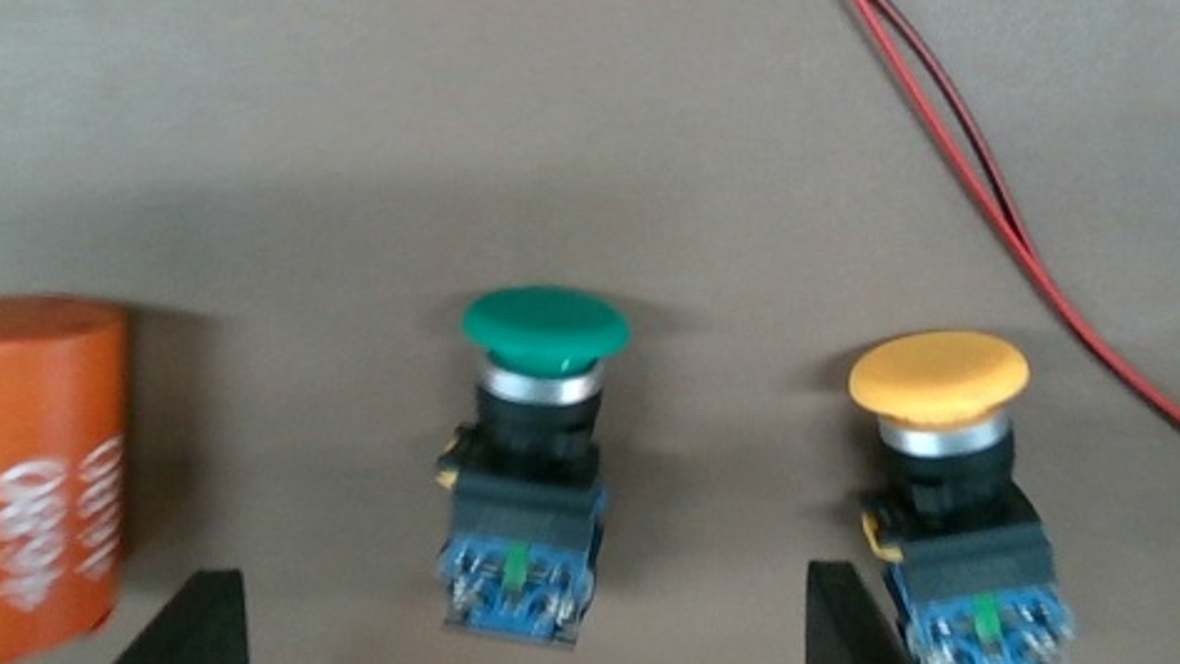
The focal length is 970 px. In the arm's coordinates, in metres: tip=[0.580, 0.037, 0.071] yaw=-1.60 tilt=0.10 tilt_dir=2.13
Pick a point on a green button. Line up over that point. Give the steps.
Green button: at (530, 473)
Spot straight below the gripper: (567, 460)
Gap right in the image ≈ -0.009 m
Gap up in the image ≈ -0.003 m
Image right, in the arm's axes = (cos(yaw), sin(yaw)) = (cos(-1.60), sin(-1.60)) = (-0.029, -1.000)
Image up, in the arm's axes = (-sin(yaw), cos(yaw)) = (1.000, -0.029)
Move = gap right × image right + gap up × image up = -0.009 × (-0.029, -1.000) + (-0.003) × (1.000, -0.029) = (-0.003, 0.009) m
New position = tip + move = (0.580, 0.037) + (-0.003, 0.009) = (0.577, 0.046) m
Length of the move = √((-0.003)² + 0.009²) = 0.009 m
Lined up before the move (within 0.02 m)? 0.009 < 0.02, so yes
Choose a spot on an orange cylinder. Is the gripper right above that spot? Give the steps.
Orange cylinder: at (13, 483)
Spot straight below the gripper: (567, 460)
Gap right in the image ≈ -0.127 m
Gap up in the image ≈ -0.003 m
Image right, in the arm's axes = (cos(yaw), sin(yaw)) = (cos(-1.60), sin(-1.60)) = (-0.029, -1.000)
Image up, in the arm's axes = (-sin(yaw), cos(yaw)) = (1.000, -0.029)
Move = gap right × image right + gap up × image up = -0.127 × (-0.029, -1.000) + (-0.003) × (1.000, -0.029) = (0.001, 0.127) m
New position = tip + move = (0.580, 0.037) + (0.001, 0.127) = (0.581, 0.164) m
Length of the move = √(0.001² + 0.127²) = 0.127 m
Lined up (within 0.02 m)? 0.127 ≥ 0.02, so no
